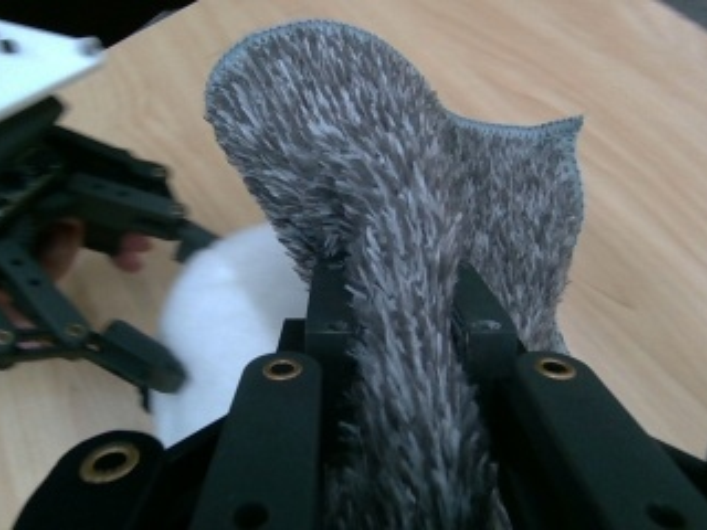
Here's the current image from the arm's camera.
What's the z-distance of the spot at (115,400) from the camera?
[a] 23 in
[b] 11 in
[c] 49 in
b

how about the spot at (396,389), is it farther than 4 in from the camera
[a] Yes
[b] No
b

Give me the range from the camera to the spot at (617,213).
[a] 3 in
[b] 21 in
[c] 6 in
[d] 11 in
d

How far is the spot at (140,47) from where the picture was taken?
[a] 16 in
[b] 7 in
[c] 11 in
a

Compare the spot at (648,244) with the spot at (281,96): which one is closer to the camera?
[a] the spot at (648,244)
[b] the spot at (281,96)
b

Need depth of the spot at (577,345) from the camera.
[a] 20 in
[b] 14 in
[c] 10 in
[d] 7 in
c

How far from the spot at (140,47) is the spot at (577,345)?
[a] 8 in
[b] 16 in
b

